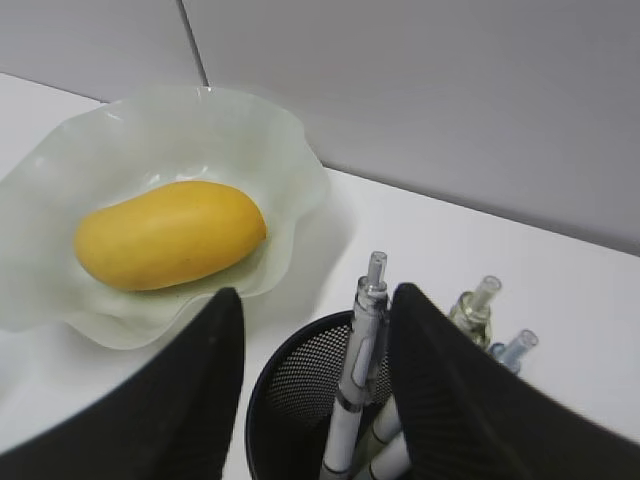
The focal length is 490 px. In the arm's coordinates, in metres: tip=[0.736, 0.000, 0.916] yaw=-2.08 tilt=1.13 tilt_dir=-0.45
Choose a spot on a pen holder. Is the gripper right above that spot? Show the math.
Pen holder: pixel (290, 410)
Spot straight below the gripper: (343, 435)
Error right in the picture ~ -0.021 m
Error up in the picture ~ 0.011 m
Picture right, in the arm's axes = (cos(yaw), sin(yaw)) = (cos(-2.08), sin(-2.08)) = (-0.487, -0.873)
Picture up, in the arm's axes = (-sin(yaw), cos(yaw)) = (0.873, -0.487)
Move = error right * picture right + error up * picture up = -0.021 * (-0.487, -0.873) + 0.011 * (0.873, -0.487) = (0.020, 0.013) m
Target = tip + move = (0.736, 0.000) + (0.020, 0.013) = (0.756, 0.013) m
Length of the move = sqrt(0.020**2 + 0.013**2) = 0.024 m
Lined up (within 0.02 m)? 0.024 >= 0.02, so no
